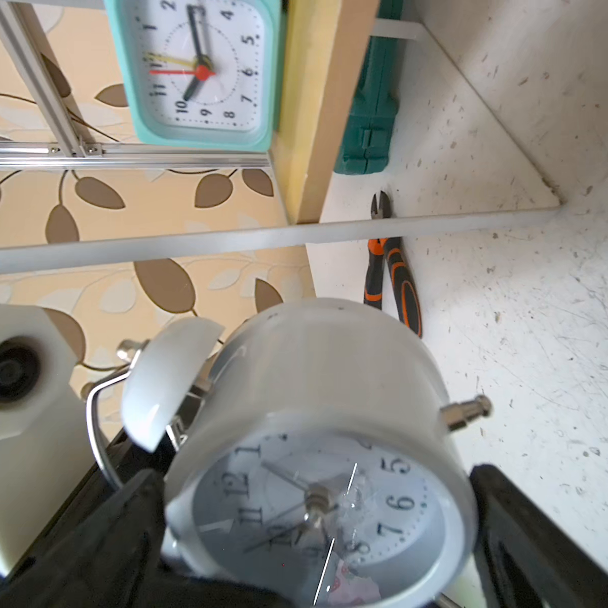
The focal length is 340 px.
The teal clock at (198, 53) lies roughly 0.141 meters from the fingertips.
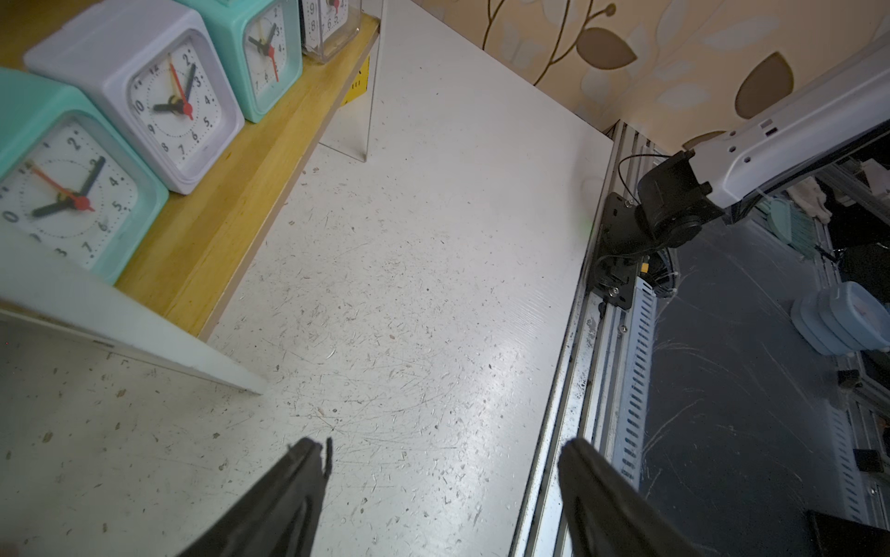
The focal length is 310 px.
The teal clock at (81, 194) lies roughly 0.170 meters from the fingertips.
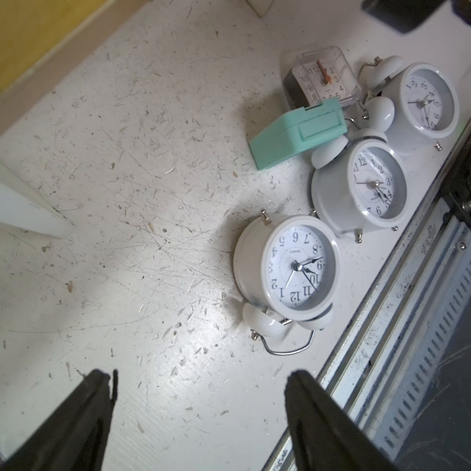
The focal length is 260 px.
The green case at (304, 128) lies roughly 0.188 meters from the fingertips.
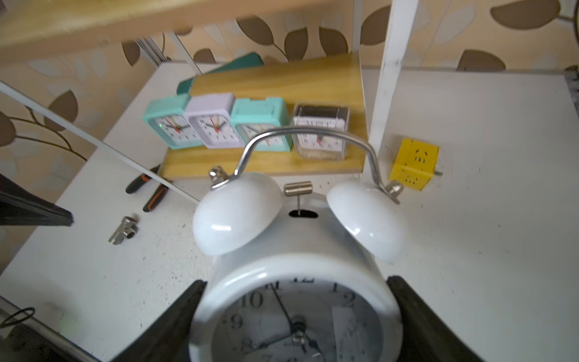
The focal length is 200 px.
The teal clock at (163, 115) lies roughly 0.257 meters from the fingertips.
